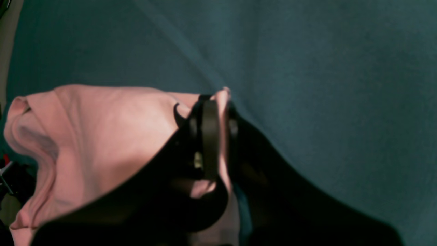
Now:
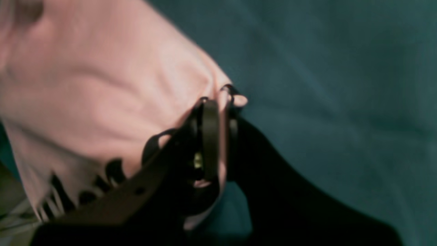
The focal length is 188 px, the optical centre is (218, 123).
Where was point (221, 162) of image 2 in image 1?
moved
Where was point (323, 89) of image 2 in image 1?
hidden
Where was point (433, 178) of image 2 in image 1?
out of view
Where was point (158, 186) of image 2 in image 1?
on the gripper
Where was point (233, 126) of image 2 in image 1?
on the gripper
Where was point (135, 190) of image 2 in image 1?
on the gripper
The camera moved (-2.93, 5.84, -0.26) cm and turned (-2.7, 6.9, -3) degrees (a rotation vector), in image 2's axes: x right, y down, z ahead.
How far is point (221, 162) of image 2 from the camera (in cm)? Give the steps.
Same point in image 1: it moved, so can't triangulate
Estimated depth ≈ 9.5 cm
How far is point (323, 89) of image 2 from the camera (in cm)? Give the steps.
Same point in image 1: hidden, so can't triangulate
Estimated depth ≈ 11.4 cm
